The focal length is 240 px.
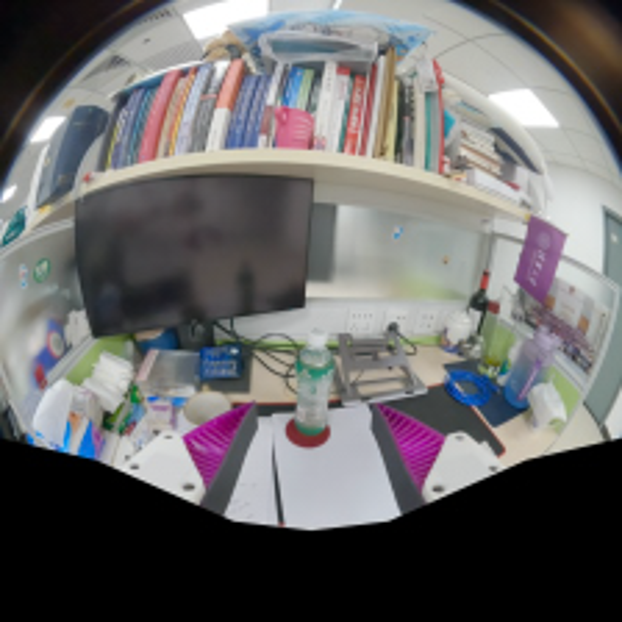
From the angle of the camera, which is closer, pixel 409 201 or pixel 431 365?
pixel 409 201

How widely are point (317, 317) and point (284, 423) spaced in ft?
1.063

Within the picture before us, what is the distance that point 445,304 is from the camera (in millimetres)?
733

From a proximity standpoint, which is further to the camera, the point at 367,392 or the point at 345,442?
the point at 367,392

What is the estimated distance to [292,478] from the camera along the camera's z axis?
1.089 feet

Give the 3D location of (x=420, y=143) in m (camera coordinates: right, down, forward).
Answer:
(0.210, -0.321, 0.347)

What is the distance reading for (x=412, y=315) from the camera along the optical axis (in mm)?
719

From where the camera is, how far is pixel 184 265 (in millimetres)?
451

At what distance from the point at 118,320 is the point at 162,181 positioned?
316mm

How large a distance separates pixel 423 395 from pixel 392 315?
0.266 meters

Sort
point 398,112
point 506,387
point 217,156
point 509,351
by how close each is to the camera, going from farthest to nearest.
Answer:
1. point 509,351
2. point 506,387
3. point 398,112
4. point 217,156

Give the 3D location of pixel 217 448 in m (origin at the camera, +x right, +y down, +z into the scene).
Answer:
(-0.044, 0.065, 0.095)

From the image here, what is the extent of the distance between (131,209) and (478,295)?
0.984 m

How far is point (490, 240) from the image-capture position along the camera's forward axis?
64.9 centimetres

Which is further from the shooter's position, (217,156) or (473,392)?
(473,392)

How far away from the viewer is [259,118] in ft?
1.116

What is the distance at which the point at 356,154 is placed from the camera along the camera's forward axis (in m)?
0.371

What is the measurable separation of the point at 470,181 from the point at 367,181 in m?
0.224

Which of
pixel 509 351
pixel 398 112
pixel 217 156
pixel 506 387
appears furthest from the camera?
pixel 509 351

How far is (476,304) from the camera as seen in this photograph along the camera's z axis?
26.80 inches

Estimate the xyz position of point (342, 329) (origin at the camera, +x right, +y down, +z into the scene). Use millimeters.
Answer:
(92, 56, 711)

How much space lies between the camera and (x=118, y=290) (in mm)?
393

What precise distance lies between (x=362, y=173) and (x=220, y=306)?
40.6 cm
